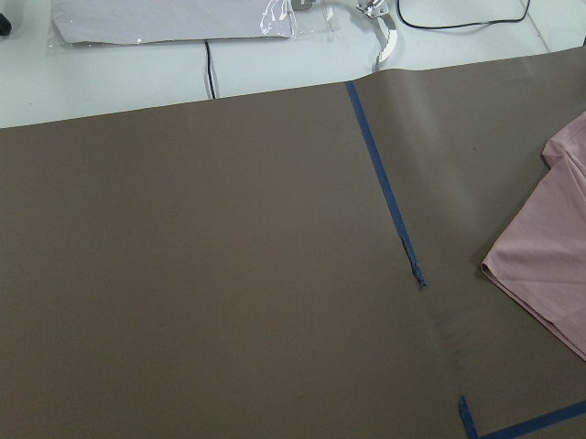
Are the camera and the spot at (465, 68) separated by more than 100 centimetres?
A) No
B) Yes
A)
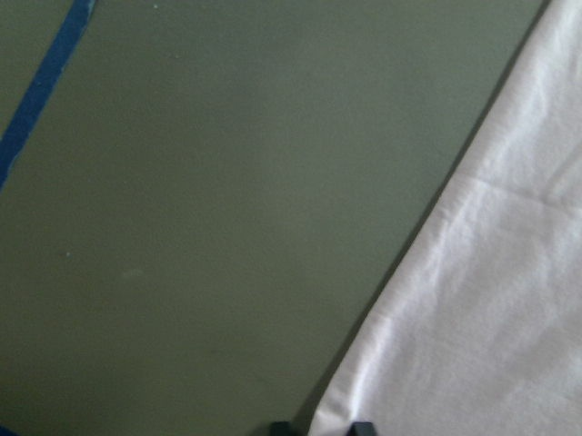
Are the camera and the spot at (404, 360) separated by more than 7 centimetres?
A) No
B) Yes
B)
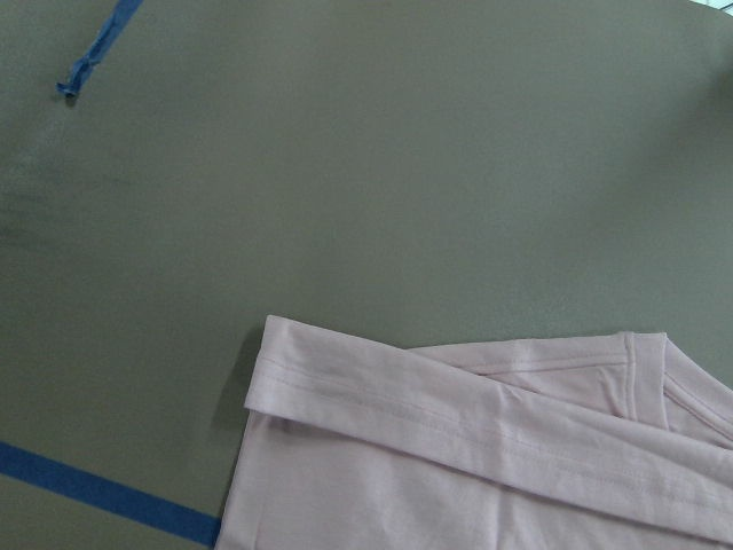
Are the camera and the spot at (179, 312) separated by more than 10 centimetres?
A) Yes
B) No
A)
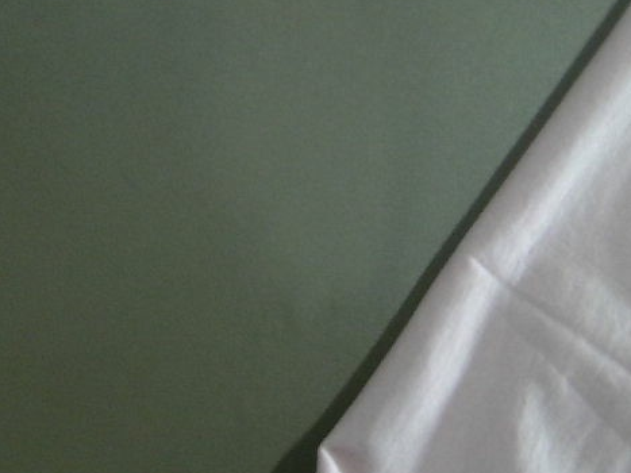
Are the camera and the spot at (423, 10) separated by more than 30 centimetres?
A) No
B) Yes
A)
